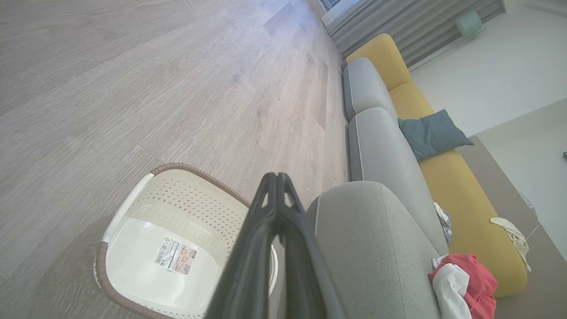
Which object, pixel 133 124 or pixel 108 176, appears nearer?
pixel 108 176

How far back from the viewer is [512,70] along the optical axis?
2.145 meters

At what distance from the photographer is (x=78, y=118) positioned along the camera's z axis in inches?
16.70

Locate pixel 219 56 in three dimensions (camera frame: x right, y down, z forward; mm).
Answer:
(-255, -389, 878)

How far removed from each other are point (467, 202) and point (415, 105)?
4.117 ft

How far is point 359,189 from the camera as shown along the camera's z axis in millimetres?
698

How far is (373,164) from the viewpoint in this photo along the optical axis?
1.334 meters

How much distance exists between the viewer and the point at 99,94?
475mm

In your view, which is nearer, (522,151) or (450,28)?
(522,151)

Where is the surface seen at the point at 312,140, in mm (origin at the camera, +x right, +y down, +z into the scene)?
(172, -71, 1235)

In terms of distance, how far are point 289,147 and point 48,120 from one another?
787 mm

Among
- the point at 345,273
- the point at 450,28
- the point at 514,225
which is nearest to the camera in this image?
the point at 345,273

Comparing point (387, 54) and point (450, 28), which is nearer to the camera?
point (387, 54)

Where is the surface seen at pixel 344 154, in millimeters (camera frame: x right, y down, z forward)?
(456, 13, 1570)

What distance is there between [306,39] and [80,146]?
6.957 ft

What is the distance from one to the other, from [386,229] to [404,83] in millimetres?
2750

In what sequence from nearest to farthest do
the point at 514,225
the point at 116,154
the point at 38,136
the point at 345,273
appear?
the point at 38,136 → the point at 116,154 → the point at 345,273 → the point at 514,225

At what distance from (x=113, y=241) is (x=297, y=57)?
5.244 ft

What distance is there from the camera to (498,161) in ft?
6.392

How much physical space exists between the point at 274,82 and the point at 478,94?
243.7 centimetres

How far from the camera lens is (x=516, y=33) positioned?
239.2cm

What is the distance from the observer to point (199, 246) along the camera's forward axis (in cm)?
49.5

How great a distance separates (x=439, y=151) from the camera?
1.737 metres
